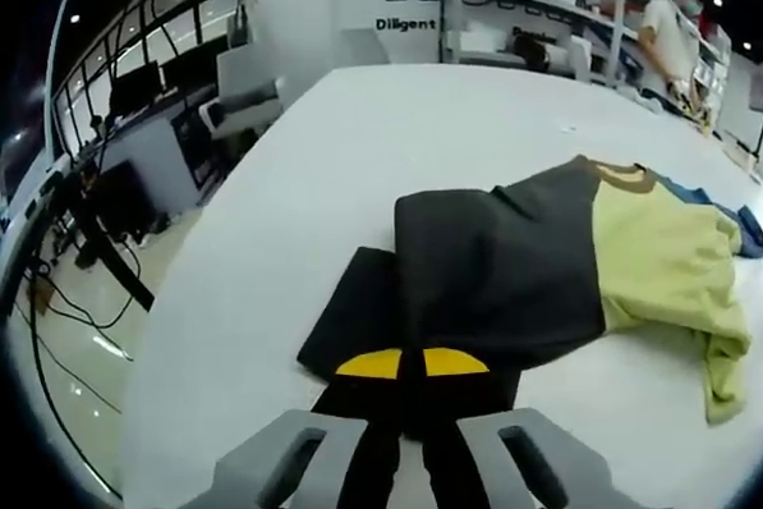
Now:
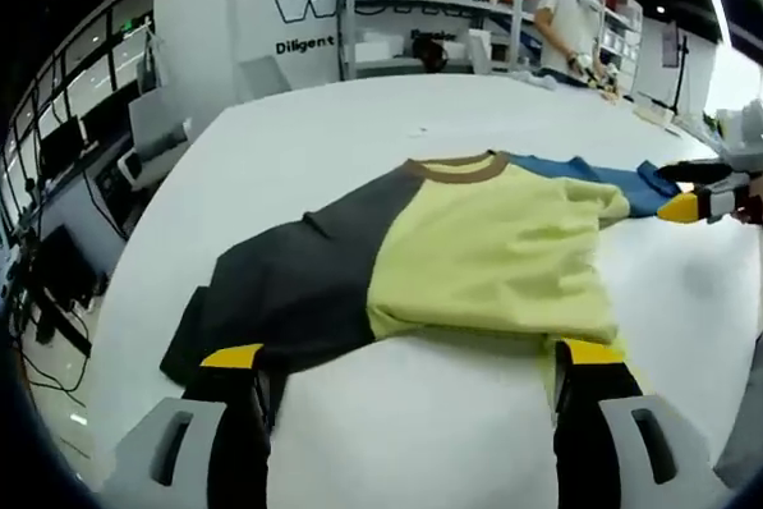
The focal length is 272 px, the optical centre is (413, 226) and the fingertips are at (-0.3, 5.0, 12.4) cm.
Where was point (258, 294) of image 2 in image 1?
[477, 268]
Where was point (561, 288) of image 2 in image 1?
[728, 300]
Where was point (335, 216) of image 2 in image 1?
[532, 197]
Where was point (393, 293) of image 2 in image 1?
[621, 285]
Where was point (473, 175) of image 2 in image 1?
[634, 185]
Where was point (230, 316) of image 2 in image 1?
[446, 288]
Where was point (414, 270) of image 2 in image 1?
[631, 265]
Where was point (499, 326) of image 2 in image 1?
[702, 326]
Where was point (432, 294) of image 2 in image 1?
[653, 291]
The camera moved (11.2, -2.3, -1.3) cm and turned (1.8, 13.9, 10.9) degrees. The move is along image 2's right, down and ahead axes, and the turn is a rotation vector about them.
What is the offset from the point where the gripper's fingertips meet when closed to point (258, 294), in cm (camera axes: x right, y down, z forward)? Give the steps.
In image 1: (477, 268)
Lens distortion: too large to triangulate
Depth ≈ 16.4 cm
Right of the camera ≈ -10.8 cm
Down from the camera ≈ 4.8 cm
From the fingertips = (right, down, depth) − fingertips = (-10.8, 4.8, 16.4) − (-0.3, 5.0, 12.4) = (-10.5, -0.2, 4.0) cm
Between the fingers? no
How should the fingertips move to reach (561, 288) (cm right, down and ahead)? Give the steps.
In image 1: (728, 300)
Lens distortion: too large to triangulate
Depth ≈ 14.3 cm
Right of the camera ≈ 8.9 cm
Down from the camera ≈ 3.7 cm
From the fingertips = (right, down, depth) − fingertips = (8.9, 3.7, 14.3) − (-0.3, 5.0, 12.4) = (9.2, -1.3, 1.9) cm
Between the fingers? no
